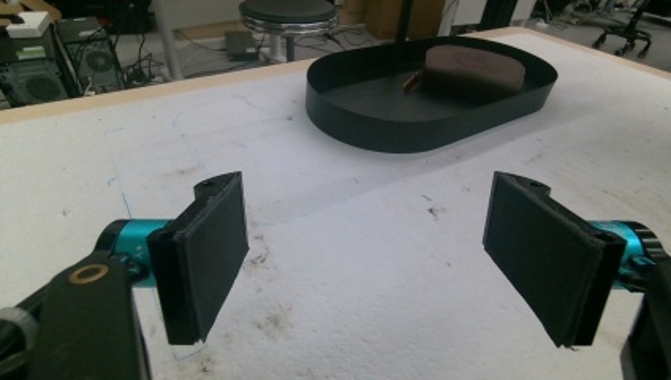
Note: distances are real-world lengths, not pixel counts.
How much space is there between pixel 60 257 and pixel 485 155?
29.8 cm

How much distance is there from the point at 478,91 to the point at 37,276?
0.386m

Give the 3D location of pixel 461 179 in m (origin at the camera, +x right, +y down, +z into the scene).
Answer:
(0.096, -0.007, 0.258)

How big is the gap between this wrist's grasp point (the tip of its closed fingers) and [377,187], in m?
0.133

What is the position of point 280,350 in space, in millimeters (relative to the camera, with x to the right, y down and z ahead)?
(-24, 72, 151)

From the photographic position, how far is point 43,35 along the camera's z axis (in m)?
1.118

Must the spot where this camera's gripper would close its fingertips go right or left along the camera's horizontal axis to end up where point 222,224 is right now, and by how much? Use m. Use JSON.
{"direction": "left", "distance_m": 0.039}

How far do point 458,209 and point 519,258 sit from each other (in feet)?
0.477

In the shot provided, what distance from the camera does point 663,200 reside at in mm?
256

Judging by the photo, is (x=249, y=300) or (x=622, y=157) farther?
(x=622, y=157)

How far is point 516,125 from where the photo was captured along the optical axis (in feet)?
1.091

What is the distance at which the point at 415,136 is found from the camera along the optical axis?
272 millimetres

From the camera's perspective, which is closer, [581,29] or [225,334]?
[225,334]

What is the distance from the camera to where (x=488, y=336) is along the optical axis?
164mm

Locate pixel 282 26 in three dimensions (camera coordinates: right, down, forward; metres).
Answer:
(-0.148, -0.467, 0.979)

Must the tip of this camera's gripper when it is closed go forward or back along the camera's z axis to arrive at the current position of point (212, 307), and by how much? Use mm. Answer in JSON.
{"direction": "back", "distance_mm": 33}

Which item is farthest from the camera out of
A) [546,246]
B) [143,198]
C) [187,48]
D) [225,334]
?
[187,48]

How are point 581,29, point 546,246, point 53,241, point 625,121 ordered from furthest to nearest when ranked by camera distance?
point 581,29, point 625,121, point 53,241, point 546,246

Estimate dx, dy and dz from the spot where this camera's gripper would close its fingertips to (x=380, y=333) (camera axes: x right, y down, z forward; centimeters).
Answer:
(1.1, 6.1, 4.9)

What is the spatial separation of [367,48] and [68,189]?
0.997 feet

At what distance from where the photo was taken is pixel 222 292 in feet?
0.278

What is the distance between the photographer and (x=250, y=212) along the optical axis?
21.5 centimetres

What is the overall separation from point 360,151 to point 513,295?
5.90 inches

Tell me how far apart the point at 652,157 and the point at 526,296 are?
0.327 meters

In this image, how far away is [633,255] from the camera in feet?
0.240

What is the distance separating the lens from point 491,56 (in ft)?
1.290

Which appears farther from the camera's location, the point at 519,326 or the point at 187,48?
the point at 187,48
